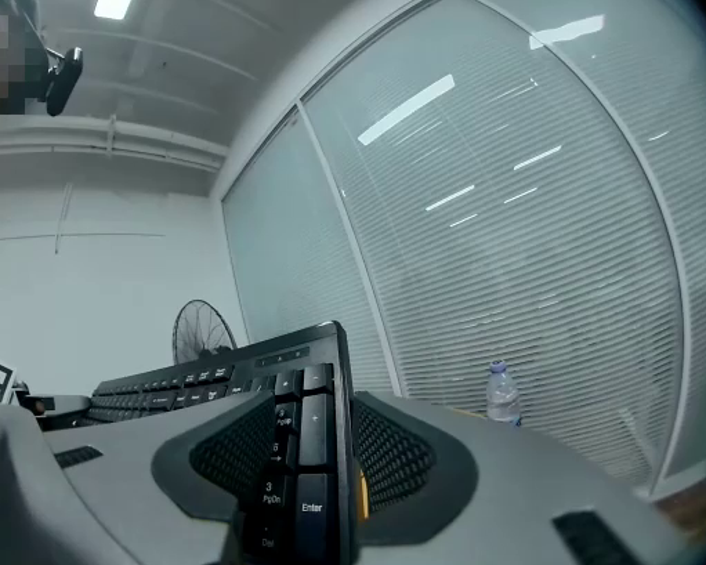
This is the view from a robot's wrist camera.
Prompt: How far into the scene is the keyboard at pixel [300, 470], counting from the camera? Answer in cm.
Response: About 8.6cm.

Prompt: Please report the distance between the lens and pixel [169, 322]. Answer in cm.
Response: About 112.2cm.

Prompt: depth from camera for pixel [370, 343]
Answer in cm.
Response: About 90.2cm.

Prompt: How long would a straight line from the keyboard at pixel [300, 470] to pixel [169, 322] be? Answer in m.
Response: About 1.642m.

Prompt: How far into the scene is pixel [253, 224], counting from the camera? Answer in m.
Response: About 1.361m.

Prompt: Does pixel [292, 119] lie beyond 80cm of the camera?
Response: Yes.

